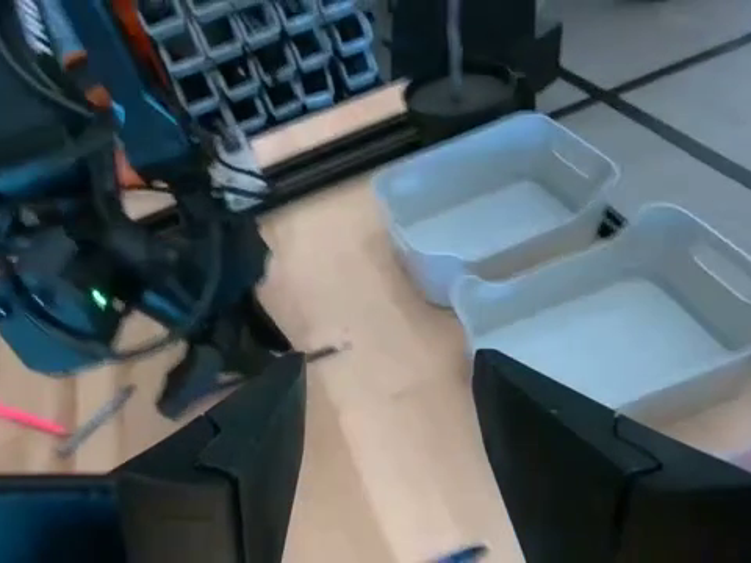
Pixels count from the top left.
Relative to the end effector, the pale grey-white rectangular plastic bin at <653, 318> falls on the right.
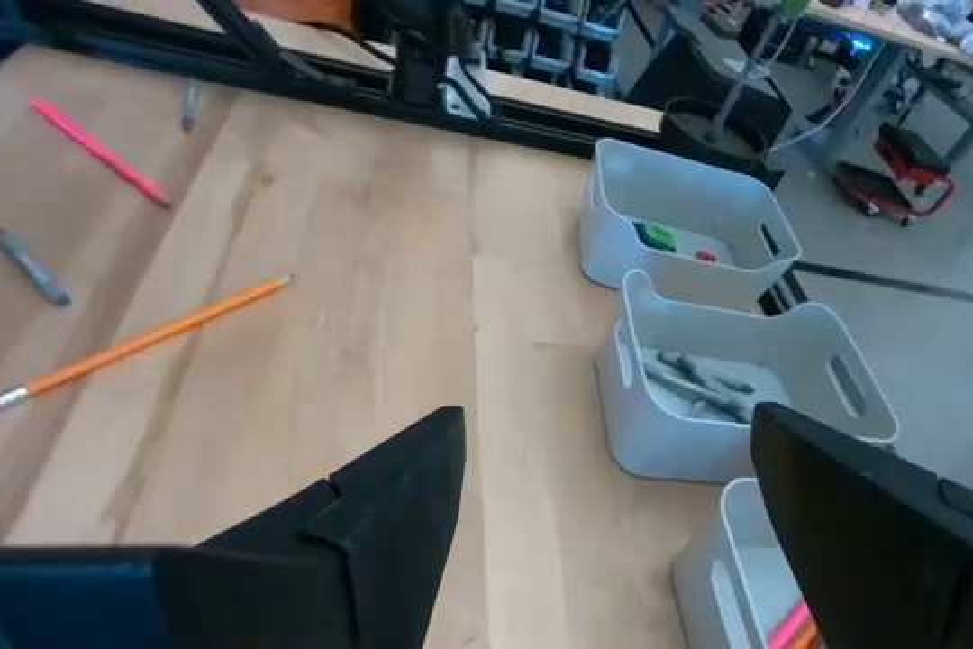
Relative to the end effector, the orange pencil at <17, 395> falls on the left.
